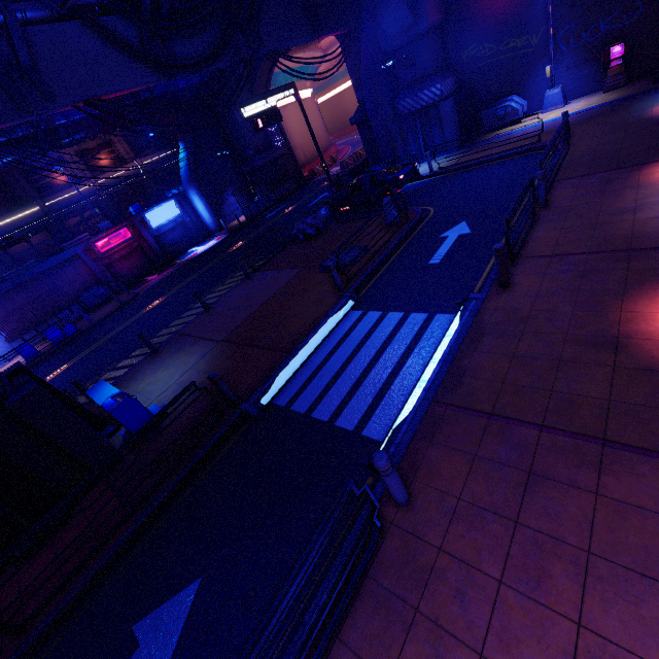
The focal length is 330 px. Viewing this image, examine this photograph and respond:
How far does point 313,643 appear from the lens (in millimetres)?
3904

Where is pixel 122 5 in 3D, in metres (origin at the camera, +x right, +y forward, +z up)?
(-6.81, 10.81, 10.63)

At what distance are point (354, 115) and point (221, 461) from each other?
25815mm

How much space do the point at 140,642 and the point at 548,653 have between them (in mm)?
5434

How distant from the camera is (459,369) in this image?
6.33 metres

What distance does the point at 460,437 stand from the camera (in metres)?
5.21

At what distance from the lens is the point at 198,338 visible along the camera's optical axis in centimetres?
1298

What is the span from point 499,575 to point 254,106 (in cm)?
2243

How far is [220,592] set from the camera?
5004 mm

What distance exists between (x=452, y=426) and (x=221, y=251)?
79.1 ft

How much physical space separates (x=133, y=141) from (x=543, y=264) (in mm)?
41765

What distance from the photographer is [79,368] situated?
16.8 m

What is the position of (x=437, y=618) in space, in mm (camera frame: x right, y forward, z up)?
(1188, 3637, -3188)

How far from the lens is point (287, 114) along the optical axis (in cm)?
3694

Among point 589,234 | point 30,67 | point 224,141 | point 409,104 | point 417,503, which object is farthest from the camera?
point 224,141

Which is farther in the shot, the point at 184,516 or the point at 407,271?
the point at 407,271

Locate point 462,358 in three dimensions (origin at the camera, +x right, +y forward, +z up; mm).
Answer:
(2634, 6508, -580)

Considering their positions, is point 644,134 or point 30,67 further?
point 644,134

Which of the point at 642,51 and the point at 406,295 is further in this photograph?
the point at 642,51

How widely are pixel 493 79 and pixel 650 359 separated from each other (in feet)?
72.9

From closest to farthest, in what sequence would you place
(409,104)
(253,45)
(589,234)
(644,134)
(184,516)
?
(184,516) < (589,234) < (644,134) < (253,45) < (409,104)

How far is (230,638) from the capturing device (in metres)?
4.46

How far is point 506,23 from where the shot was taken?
18.2 m
